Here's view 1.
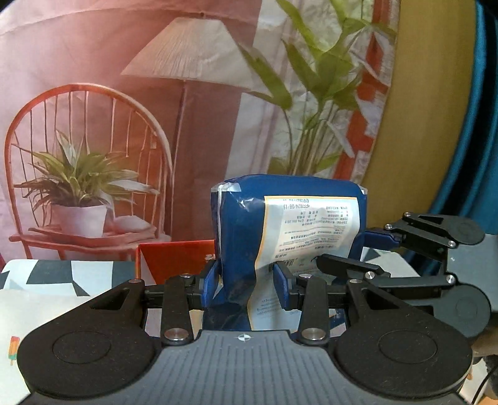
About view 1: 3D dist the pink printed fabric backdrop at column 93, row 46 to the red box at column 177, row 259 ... 378 mm
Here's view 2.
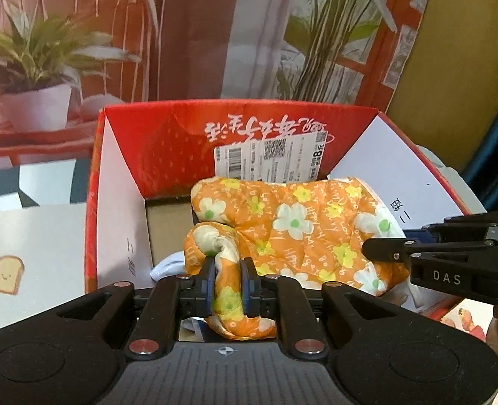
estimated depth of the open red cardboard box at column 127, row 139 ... 228 mm
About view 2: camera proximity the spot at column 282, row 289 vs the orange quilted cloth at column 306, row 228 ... the spot at column 282, row 289
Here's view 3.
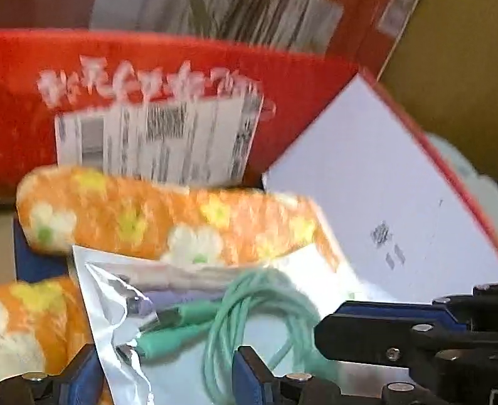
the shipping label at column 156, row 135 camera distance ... 279 mm
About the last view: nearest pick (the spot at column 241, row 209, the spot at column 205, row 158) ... the spot at column 241, row 209
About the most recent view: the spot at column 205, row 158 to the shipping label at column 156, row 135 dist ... 40 mm
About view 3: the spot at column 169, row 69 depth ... 251 mm
